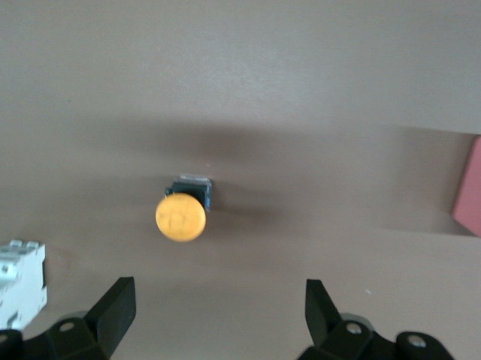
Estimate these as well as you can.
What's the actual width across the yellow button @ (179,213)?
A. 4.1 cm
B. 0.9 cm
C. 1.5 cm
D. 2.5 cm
A.

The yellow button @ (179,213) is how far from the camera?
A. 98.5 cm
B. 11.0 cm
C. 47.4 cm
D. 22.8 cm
D.

